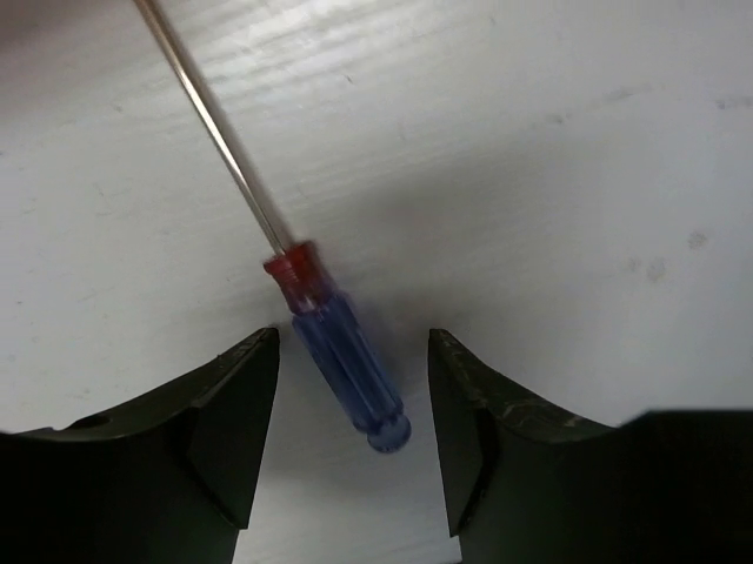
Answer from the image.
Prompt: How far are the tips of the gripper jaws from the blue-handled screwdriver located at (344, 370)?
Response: About 0.4 in

